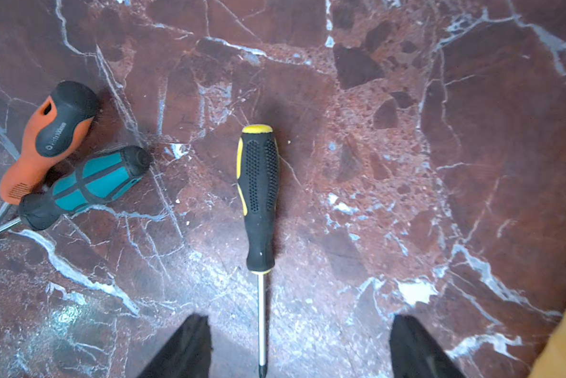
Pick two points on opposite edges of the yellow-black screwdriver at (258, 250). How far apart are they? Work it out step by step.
Physical size ≈ 15.6 cm
Edge pixels: (258, 124), (258, 372)
Size in the image = 372 − 124 = 248 px
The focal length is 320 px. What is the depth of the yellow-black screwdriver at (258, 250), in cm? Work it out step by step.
Depth = focal length × physical size ÷ size in the image = 320 × 15.6 ÷ 248 = 20.1 cm
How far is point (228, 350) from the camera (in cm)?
21.9
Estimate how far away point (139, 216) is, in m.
0.23
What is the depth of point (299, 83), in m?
0.20
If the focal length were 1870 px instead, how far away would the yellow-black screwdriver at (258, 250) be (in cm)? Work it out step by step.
Depth = focal length × physical size ÷ size in the image = 1870 × 15.6 ÷ 248 = 117.6 cm
